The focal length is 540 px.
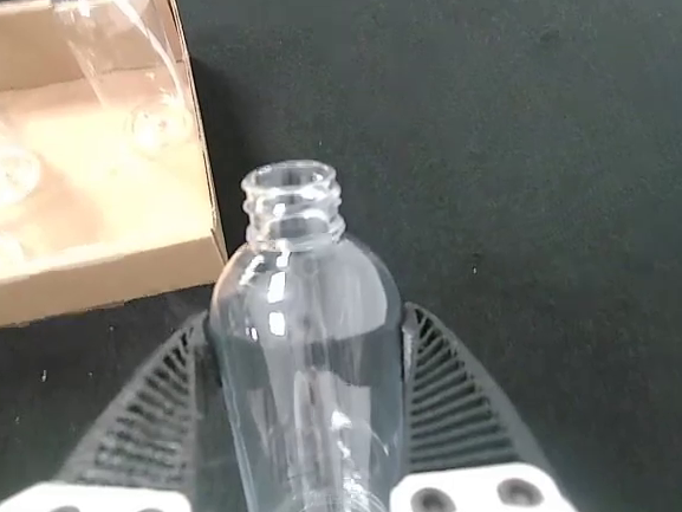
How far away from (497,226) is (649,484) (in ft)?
0.431

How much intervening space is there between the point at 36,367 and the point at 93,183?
101mm

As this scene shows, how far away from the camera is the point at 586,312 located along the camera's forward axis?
26.2 cm

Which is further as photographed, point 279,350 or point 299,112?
point 299,112

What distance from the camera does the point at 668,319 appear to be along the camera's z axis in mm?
261

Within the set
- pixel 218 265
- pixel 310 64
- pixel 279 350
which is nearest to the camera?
pixel 279 350

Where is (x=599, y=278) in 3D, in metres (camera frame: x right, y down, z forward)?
(0.127, 0.011, 0.268)

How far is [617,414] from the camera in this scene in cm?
24.4

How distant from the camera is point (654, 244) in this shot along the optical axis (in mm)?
276

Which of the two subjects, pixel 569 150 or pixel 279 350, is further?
pixel 569 150

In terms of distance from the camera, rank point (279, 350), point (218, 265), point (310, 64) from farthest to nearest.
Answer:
point (310, 64), point (218, 265), point (279, 350)

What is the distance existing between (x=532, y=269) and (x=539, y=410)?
0.068 meters

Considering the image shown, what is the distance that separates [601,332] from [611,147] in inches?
4.19

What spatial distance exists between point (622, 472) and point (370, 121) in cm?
21.0

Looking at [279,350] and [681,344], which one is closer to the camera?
[279,350]

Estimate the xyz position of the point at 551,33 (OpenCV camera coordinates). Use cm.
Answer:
(12.8, -13.5, 32.9)

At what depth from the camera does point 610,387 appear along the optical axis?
249 mm

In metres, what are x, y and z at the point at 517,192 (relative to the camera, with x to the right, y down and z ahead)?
(0.093, -0.034, 0.286)

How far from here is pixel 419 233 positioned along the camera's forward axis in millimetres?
276

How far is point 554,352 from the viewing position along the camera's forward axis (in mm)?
254

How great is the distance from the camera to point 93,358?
249mm

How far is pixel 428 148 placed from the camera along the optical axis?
0.296 metres

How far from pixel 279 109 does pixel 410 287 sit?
0.420 ft
